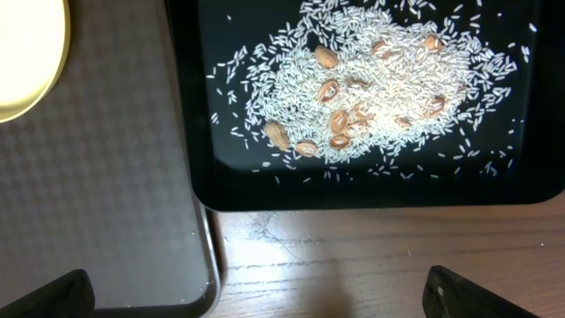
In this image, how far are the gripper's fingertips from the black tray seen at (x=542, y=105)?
27.7 centimetres

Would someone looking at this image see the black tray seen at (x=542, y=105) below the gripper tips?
no

